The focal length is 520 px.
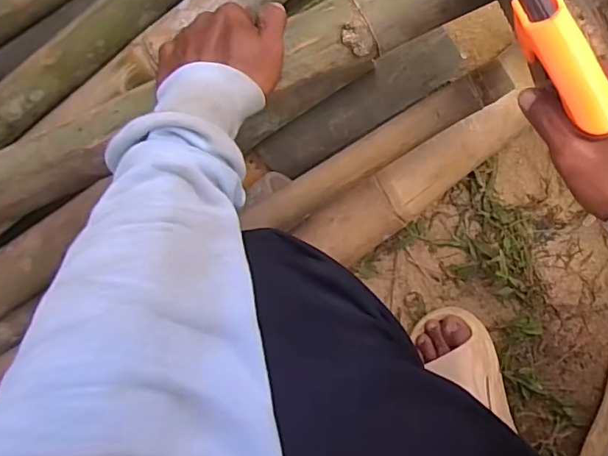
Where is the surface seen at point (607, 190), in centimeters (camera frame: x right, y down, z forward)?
(17.1, -2.0, 26.5)

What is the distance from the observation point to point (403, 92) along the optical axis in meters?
0.538

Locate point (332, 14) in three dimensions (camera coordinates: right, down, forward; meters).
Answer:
(0.022, -0.174, 0.402)

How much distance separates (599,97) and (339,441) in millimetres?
285

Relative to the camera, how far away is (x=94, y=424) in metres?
0.295

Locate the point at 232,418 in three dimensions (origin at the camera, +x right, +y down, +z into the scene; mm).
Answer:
(-38, 108, 338)

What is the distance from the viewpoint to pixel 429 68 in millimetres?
522

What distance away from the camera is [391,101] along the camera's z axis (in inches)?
21.38

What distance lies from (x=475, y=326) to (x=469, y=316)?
0.013 m

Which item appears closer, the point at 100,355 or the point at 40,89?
the point at 100,355

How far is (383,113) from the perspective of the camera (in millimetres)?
550

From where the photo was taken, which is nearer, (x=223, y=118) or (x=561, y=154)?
(x=561, y=154)

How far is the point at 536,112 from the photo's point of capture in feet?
0.977

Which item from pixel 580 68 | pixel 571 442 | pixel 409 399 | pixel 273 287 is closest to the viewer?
pixel 580 68

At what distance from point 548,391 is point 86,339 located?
0.528 metres

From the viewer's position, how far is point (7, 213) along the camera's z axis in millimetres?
519

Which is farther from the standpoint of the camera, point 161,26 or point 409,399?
point 161,26

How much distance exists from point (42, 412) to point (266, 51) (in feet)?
0.862

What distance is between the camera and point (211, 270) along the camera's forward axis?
34.5 centimetres

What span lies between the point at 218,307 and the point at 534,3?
0.895 ft

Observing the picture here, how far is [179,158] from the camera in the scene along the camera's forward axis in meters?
0.351

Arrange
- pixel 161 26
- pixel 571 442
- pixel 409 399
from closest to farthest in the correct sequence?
pixel 409 399 → pixel 161 26 → pixel 571 442

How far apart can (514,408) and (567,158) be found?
451 millimetres
